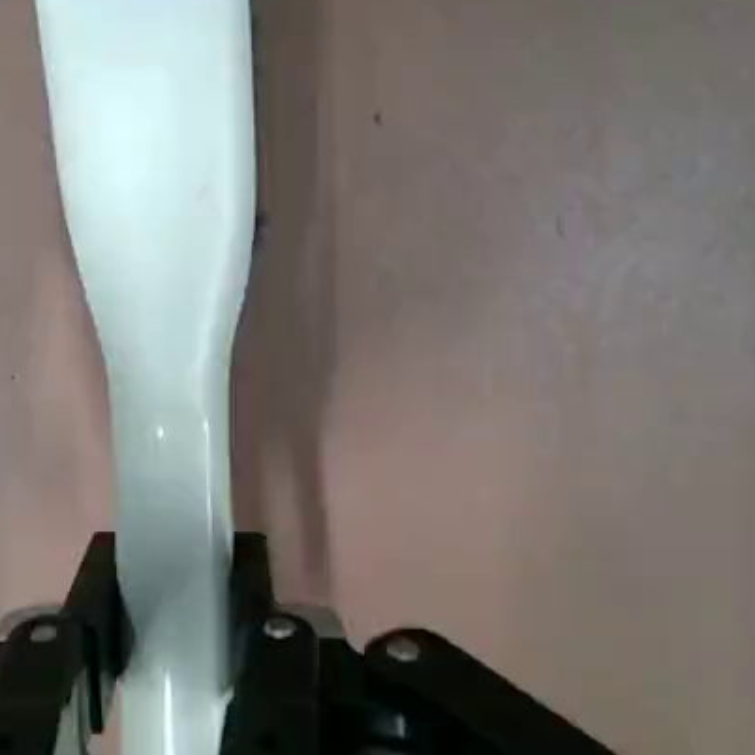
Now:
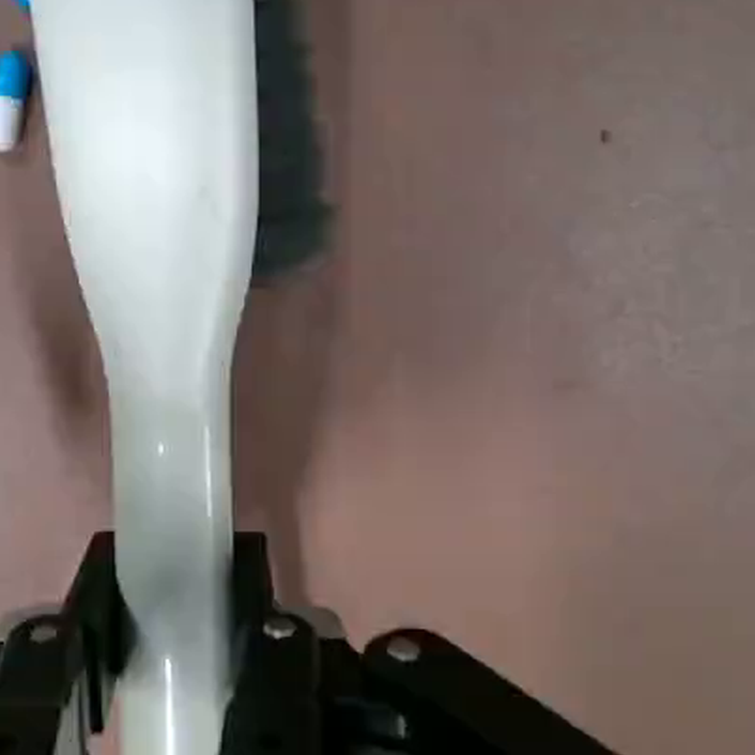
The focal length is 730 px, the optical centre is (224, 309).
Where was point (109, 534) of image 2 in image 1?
on the gripper
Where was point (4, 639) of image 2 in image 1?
on the gripper
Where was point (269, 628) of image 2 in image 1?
on the gripper
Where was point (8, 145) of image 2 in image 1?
out of view
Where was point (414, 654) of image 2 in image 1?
on the gripper
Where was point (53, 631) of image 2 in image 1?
on the gripper
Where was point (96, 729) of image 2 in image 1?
on the gripper
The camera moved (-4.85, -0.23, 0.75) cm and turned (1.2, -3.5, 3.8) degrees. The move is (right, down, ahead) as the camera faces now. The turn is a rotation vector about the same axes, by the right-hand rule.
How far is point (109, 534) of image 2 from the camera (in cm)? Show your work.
Same point in image 1: it moves with the camera, so can't triangulate
Depth ~ 15.0 cm
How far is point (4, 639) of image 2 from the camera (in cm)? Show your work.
Same point in image 1: it moves with the camera, so can't triangulate
Depth ~ 10.7 cm
